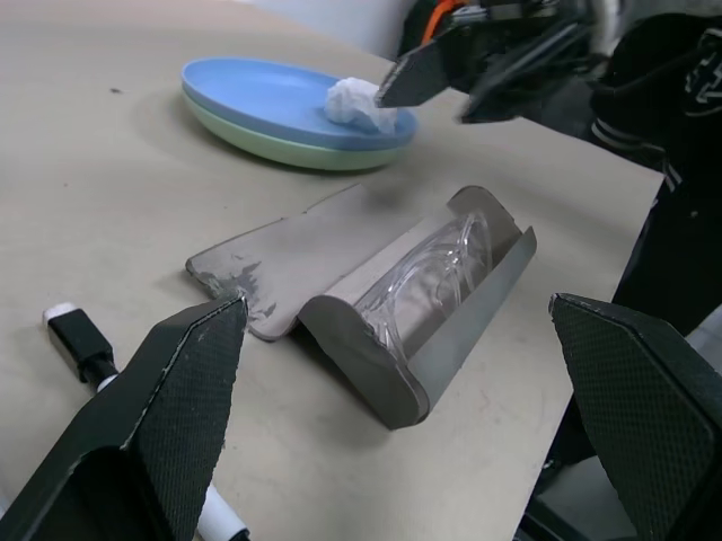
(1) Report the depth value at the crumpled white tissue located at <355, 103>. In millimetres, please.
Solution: Around 324 mm
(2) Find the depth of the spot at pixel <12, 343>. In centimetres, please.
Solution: Around 13.7 cm
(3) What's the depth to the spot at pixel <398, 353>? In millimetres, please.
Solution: Around 156 mm
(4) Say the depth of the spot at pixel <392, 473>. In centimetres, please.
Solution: Around 13.7 cm
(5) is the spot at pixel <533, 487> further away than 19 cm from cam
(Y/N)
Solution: N
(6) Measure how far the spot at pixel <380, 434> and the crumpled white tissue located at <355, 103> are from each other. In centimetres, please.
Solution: Around 25.2 cm
